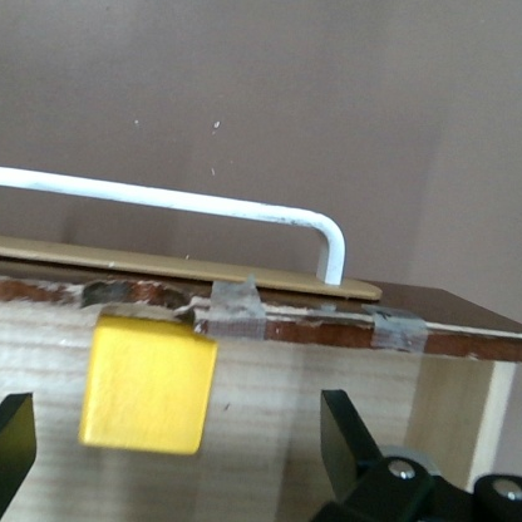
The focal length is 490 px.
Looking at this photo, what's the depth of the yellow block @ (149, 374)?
roughly 18.4 cm

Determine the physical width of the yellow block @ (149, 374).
roughly 4.7 cm

